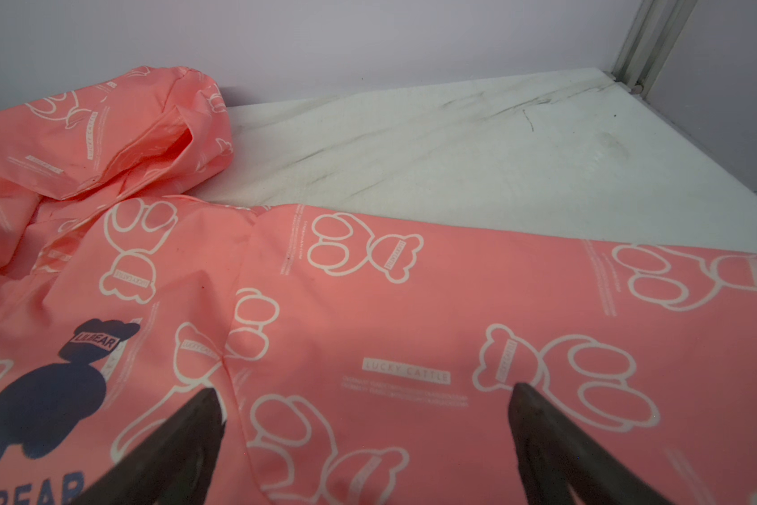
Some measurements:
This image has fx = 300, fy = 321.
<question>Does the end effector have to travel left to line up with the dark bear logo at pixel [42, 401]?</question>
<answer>yes</answer>
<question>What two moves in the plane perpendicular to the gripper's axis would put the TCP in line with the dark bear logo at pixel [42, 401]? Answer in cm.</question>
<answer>It's 13.8 centimetres to the left and 3.0 centimetres down in the gripper's frame.</answer>
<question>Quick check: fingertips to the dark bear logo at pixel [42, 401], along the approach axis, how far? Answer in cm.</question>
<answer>2.2 centimetres or so.</answer>
